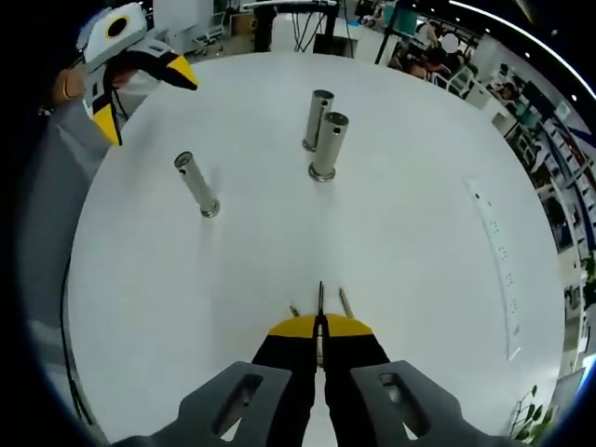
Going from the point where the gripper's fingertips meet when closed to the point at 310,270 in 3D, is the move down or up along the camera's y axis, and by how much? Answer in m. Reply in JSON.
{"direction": "up", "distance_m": 0.028}

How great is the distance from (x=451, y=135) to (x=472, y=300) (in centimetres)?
32.0

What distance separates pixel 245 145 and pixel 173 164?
3.49 inches

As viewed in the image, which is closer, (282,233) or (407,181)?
(282,233)

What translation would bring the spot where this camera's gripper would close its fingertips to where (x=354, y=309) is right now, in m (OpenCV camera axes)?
(0.030, 0.003, 0.017)

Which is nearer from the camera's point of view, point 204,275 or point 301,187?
point 204,275

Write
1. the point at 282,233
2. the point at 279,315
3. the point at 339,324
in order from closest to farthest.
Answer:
the point at 339,324 → the point at 279,315 → the point at 282,233

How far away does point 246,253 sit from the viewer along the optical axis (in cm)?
15.0

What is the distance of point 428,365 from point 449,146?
0.341 meters

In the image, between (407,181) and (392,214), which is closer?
(392,214)

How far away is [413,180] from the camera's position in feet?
0.692

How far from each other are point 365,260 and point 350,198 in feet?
0.199

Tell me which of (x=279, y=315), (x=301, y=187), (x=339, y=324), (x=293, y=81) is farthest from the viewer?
(x=293, y=81)

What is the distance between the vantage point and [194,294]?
0.129 meters

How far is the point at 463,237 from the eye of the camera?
0.188 m

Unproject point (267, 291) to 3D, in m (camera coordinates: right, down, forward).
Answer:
(-0.032, 0.049, 0.140)

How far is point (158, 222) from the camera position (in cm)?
14.8

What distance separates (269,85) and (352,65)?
272 millimetres

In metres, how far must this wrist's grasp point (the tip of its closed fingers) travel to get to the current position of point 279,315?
0.028

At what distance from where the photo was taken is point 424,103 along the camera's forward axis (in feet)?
1.114

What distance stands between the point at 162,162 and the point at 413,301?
30.5 centimetres

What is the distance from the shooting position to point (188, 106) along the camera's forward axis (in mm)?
229

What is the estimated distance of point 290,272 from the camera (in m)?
0.149

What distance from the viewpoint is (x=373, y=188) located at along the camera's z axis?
0.195 metres

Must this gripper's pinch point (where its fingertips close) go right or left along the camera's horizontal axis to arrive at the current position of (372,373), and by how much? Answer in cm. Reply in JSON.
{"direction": "right", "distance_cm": 1.6}

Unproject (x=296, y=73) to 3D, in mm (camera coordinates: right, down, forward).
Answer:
(-28, -308, 306)

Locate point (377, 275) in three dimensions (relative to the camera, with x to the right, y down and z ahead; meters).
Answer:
(0.056, 0.041, 0.157)
